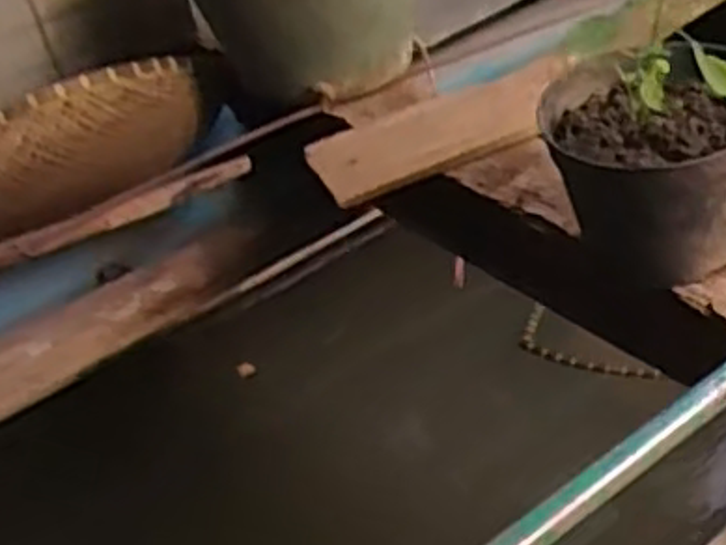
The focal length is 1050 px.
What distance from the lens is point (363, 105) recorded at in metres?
1.027

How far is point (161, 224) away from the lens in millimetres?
1134

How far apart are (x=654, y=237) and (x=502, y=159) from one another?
230 mm

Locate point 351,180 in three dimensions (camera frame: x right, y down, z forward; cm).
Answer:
(-0.2, -7.2, 90.1)

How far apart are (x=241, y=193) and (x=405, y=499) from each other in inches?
23.92

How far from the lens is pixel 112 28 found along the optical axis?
1142 mm

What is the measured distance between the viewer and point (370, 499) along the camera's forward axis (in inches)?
59.31

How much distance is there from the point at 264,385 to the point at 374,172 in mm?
658

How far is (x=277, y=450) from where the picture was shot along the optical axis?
1477 millimetres

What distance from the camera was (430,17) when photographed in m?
1.227

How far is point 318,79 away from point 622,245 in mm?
377

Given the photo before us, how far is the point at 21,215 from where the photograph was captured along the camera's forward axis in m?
1.059

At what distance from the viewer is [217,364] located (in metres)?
1.450

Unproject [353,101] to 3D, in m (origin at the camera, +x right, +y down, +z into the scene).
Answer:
(0.000, -0.153, 1.028)

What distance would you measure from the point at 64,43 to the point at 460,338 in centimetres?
79.7

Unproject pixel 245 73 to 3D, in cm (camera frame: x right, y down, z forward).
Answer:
(-9.3, -17.2, 102.8)

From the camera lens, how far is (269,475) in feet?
4.729
